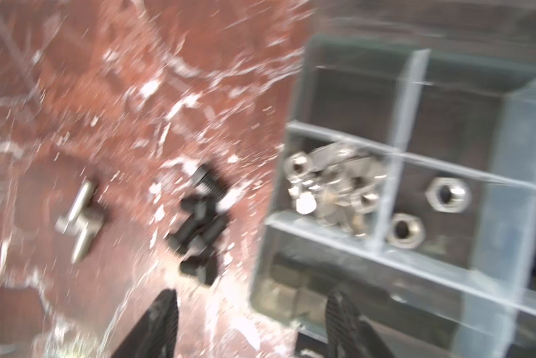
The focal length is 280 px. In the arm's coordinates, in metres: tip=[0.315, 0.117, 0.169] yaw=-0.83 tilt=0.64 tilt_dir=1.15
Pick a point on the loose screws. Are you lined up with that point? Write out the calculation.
Loose screws: pixel (200, 231)
Spot straight below the gripper: (295, 237)
Gap right in the image ≈ -0.094 m
Gap up in the image ≈ -0.009 m, ignoring height (the point only appears above the landing spot because of the viewpoint)
Image right, in the arm's axes = (cos(yaw), sin(yaw)) = (cos(-0.83), sin(-0.83)) = (0.675, -0.738)
Image up, in the arm's axes = (-sin(yaw), cos(yaw)) = (0.738, 0.675)
Move = gap right * image right + gap up * image up = -0.094 * (0.675, -0.738) + (-0.009) * (0.738, 0.675) = (-0.070, 0.063) m
Goal = tip + move = (0.315, 0.117) + (-0.070, 0.063) = (0.245, 0.180) m
Distance to move = sqrt((-0.070)^2 + 0.063^2) = 0.094 m
Lined up (within 0.02 m)? 0.094 >= 0.02, so no
